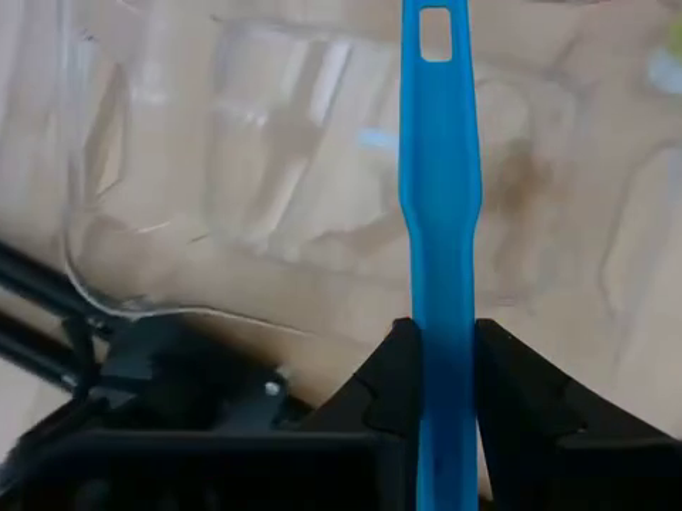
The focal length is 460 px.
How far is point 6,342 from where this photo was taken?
1.140 feet

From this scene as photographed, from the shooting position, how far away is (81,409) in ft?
0.823

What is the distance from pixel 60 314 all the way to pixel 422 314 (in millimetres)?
326

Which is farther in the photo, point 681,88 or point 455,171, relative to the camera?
point 681,88

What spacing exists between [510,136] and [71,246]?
1.014 ft

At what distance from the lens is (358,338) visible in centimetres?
32.2

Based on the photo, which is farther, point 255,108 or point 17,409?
point 17,409

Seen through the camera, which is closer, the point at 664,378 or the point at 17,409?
the point at 664,378

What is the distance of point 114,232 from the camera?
336 millimetres

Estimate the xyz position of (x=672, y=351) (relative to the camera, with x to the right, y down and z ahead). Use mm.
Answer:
(221, 64, 283)

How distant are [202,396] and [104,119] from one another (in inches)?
7.66

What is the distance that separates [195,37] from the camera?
296 millimetres

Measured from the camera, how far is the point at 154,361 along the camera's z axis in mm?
320

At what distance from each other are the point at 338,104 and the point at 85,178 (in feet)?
0.596

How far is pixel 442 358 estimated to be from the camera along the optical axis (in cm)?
9.1

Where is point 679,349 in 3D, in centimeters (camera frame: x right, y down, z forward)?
(22.6, 6.3, 28.2)

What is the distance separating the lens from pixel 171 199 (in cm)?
32.4
